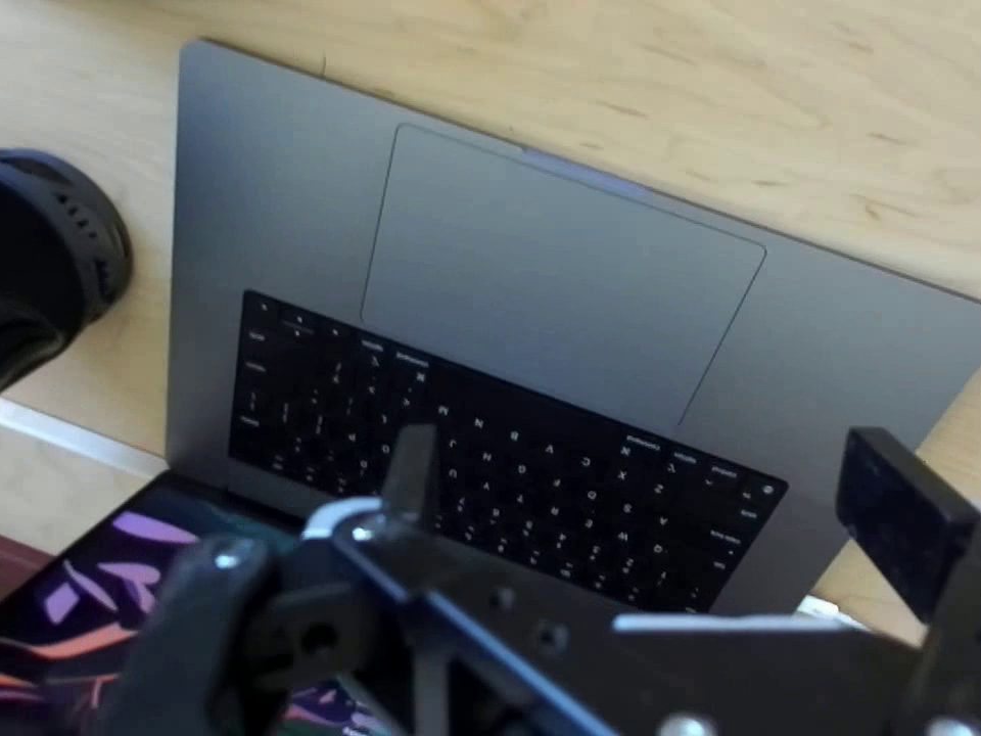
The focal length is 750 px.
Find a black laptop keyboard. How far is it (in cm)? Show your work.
Pixel: (582, 497)
Edges: (237, 374), (742, 555)
Size in the image = √((742 - 237)² + (555 - 374)²) = 536 px
True size ≈ 27.9 cm
Distance from the camera = focal length × true size / size in the image = 750 × 27.9 / 536 = 39.0 cm
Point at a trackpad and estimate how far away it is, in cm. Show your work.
Pixel: (555, 284)
Edges: (381, 217), (719, 341)
Size in the image = √((719 - 381)² + (341 - 217)²) = 360 px
True size ≈ 15.9 cm
Distance from the camera = focal length × true size / size in the image = 750 × 15.9 / 360 = 33.1 cm
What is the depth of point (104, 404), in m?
0.44
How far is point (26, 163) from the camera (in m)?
0.35
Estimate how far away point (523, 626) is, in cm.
8.7
